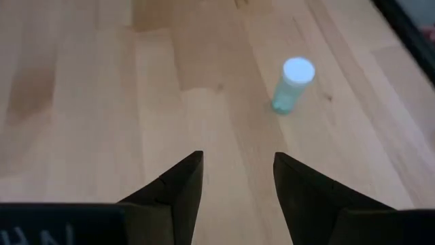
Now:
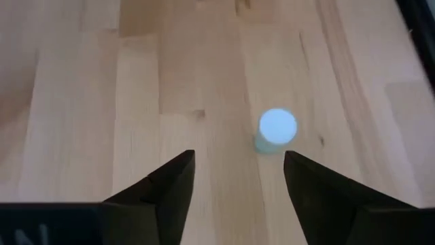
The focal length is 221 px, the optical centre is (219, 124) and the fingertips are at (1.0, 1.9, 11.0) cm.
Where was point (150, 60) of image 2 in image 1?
[166, 49]
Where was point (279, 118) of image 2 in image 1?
[299, 63]
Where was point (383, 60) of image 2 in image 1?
[365, 33]
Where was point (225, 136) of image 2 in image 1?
[245, 103]
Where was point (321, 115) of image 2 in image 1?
[324, 77]
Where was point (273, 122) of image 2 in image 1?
[295, 67]
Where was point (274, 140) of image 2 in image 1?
[297, 79]
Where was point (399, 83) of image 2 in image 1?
[382, 49]
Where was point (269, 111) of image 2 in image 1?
[289, 61]
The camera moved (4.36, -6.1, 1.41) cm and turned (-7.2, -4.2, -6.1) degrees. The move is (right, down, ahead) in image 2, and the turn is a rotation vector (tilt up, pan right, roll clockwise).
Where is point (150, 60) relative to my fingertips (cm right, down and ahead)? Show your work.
Match in image 1: (166, 49)
Lens distortion: small
Corrected for the turn = (166, 49) rotated by (7.2, 4.2, 6.1) degrees = (191, 13)
Parallax in y = 13 - 60 = -47 px
Pixels from centre = 13 - 124 = -111 px
Depth = (focal length * move down - pixels from centre * move ahead) / parallax = (221 * (-6.1) - (-111) * 1.41) / (-47) = (-1348.1 - (-156.51)) / (-47) = -1191.59 / (-47) = 25.4 cm
Right of the camera = (x - centre x) * depth / focal length = (150 - 219) * 25.4 / 221 = -7.9 cm
Down from the camera = (y - centre y) * depth / focal length = (60 - 124) * 25.4 / 221 = -7.4 cm
Offset = (right, down, depth) - fingertips = (-7.9, -7.4, 25.4) - (1.0, 1.9, 11.0) = (-8.9, -9.3, 14.4) cm
If I closed now, would that point be between the fingertips? no
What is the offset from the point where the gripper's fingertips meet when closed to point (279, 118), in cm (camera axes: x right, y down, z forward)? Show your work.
Match in image 1: (299, 63)
Lens distortion: small
Corrected for the turn = (299, 63) rotated by (7.2, 4.2, 6.1) degrees = (330, 40)
Parallax in y = 40 - 118 = -78 px
Pixels from centre = 40 - 124 = -84 px
Depth = (focal length * move down - pixels from centre * move ahead) / parallax = (221 * (-6.1) - (-84) * 1.41) / (-78) = (-1348.1 - (-118.44)) / (-78) = -1229.66 / (-78) = 15.8 cm
Right of the camera = (x - centre x) * depth / focal length = (279 - 219) * 15.8 / 221 = 4.3 cm
Down from the camera = (y - centre y) * depth / focal length = (118 - 124) * 15.8 / 221 = -0.4 cm
Offset = (right, down, depth) - fingertips = (4.3, -0.4, 15.8) - (1.0, 1.9, 11.0) = (3.3, -2.3, 4.8) cm
If I closed now, would that point be between the fingertips? no
